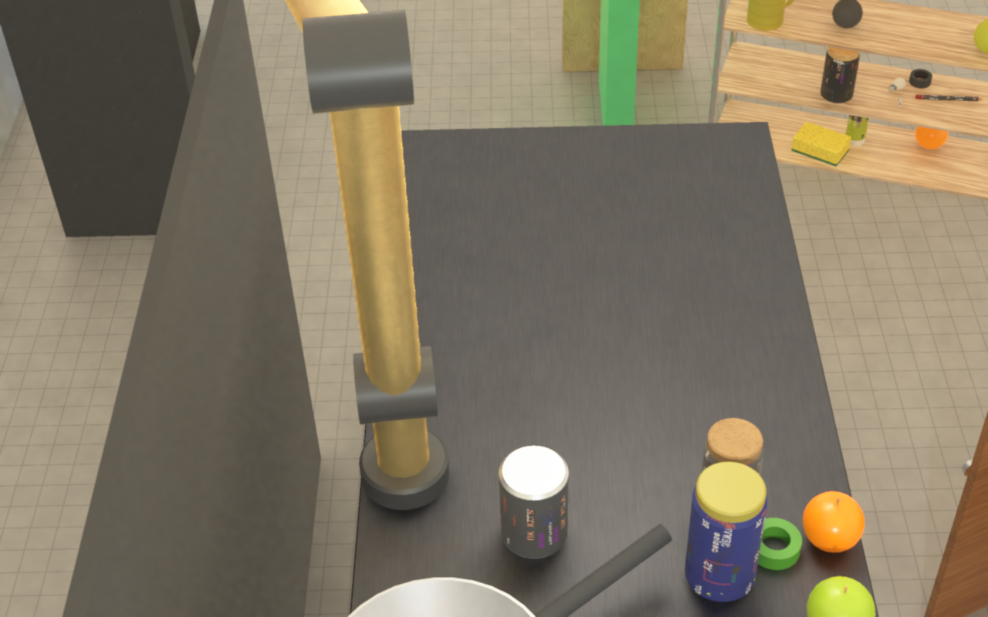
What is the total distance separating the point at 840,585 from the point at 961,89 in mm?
1963

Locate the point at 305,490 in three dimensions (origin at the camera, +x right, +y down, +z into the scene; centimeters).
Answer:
(-32.2, 31.1, 250.2)

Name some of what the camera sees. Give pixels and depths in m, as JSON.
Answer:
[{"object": "can", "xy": [533, 501], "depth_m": 1.534}]

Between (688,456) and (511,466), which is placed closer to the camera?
(511,466)

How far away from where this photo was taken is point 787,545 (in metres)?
1.611

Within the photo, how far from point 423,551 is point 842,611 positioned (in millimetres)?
453

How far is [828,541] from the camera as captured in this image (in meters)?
1.570

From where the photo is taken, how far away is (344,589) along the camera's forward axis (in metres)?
2.496

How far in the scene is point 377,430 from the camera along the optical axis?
1613 millimetres

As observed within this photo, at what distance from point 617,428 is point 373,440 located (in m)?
0.289

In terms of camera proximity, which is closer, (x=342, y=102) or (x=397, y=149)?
(x=342, y=102)

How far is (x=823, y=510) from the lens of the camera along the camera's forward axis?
1573 mm

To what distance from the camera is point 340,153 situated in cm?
127.0

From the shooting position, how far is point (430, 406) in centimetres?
156.0

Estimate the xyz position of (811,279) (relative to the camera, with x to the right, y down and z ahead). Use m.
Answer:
(0.652, -0.059, 3.013)

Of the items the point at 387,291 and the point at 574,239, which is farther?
the point at 574,239

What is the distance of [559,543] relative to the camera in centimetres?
160.5

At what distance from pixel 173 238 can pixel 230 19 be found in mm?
459
